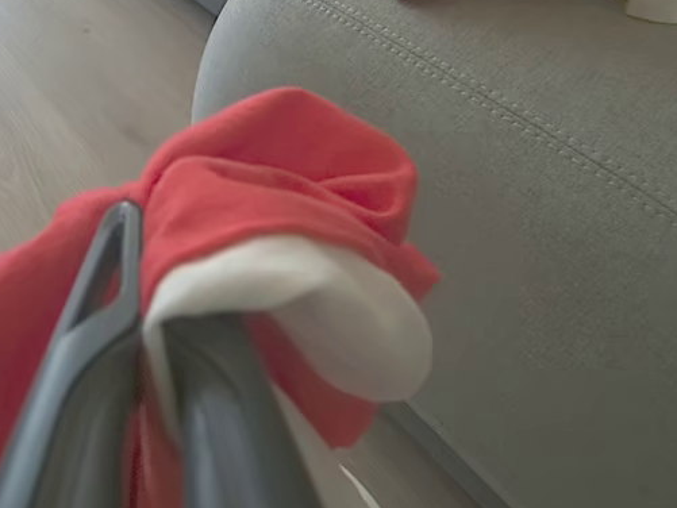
[request] How far is point <102, 169> from me, looking through this camera? Roughly is fine.
[reply] ~75 cm.
[request] Is it point <673, 273> or point <576, 455> that's closer to the camera?
[reply] Point <673, 273>.
[request] what is distance between point <362, 102> and point <127, 138>
Roughly is fine.
[reply] ~45 cm.
[request] distance from camera to point <96, 70>? Roughly is fine.
[reply] ~86 cm.
[request] Compute the depth of point <127, 138> in camera coordinates. Roughly is fine.
[reply] ~79 cm.
[request] Is point <124, 34> nearer the camera than point <362, 102> is? True or false?
[reply] False.
